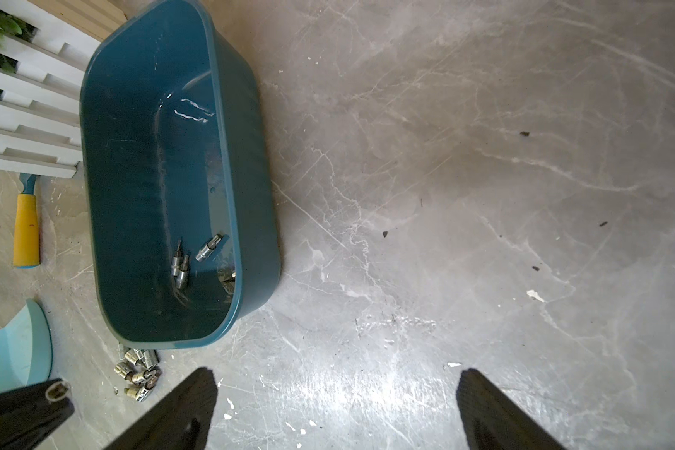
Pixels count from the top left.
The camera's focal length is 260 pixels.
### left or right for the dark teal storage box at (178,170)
Left

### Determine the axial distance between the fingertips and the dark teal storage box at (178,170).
Roughly 21.7 cm

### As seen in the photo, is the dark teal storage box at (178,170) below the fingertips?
No

